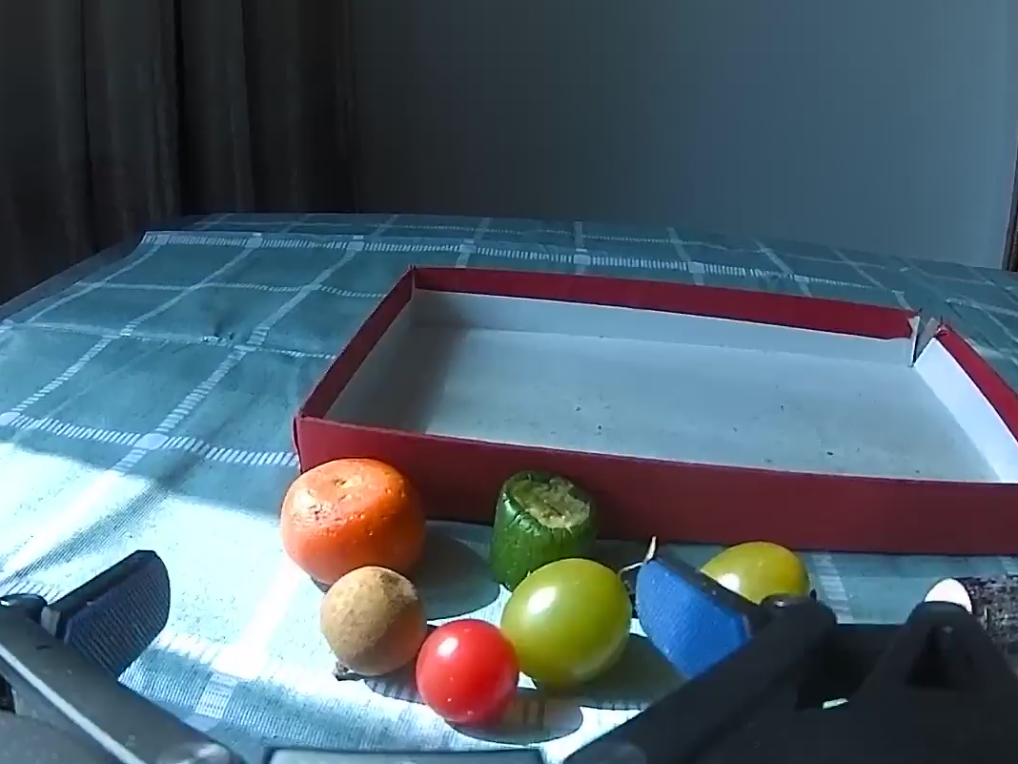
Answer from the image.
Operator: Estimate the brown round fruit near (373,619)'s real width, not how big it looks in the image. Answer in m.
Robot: 0.027
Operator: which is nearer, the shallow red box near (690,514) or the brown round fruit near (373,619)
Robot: brown round fruit
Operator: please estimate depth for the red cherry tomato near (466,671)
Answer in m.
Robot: 0.159
